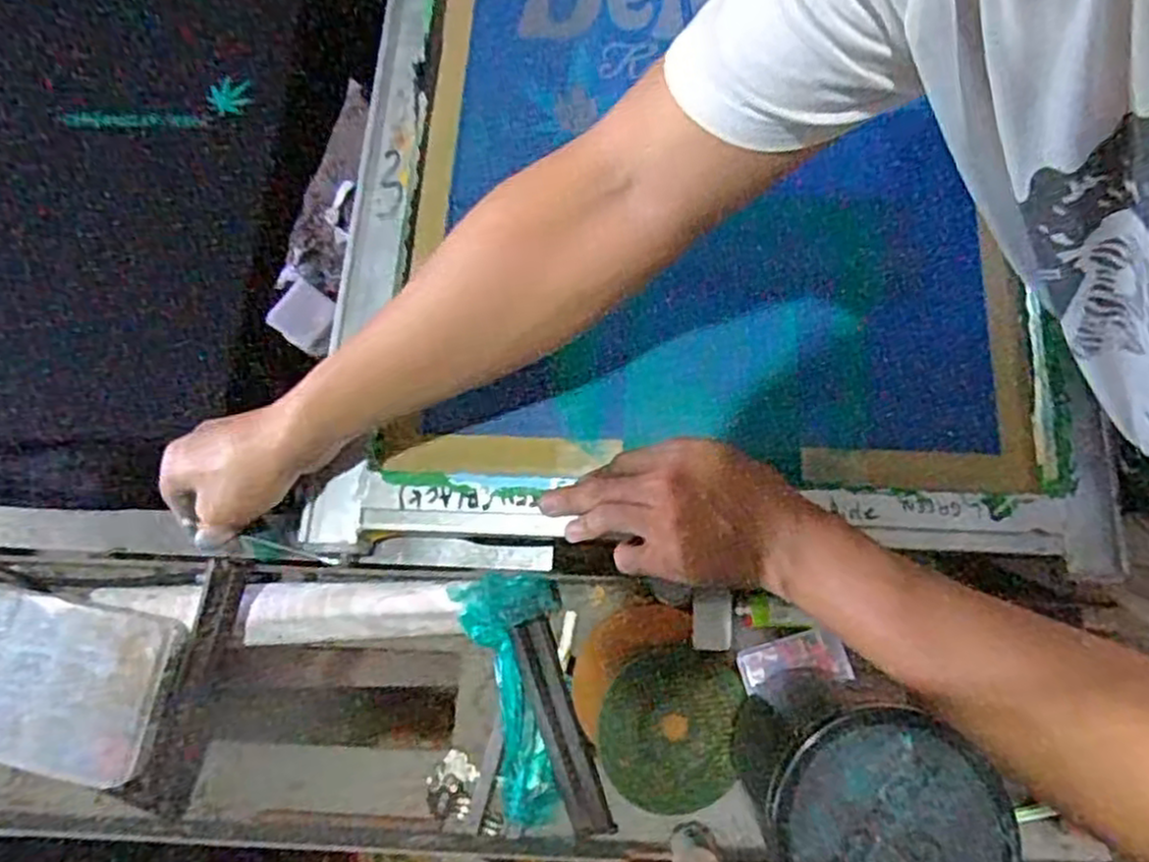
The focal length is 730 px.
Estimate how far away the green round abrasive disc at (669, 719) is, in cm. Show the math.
Opposite edges: (670, 645), (670, 816)
Real size ≈ 10.8 cm
Size in pixels = 816 - 645 = 171 px
Depth = focal length × real size / size in pixels = 730 × 10.8 / 171 = 46.1 cm
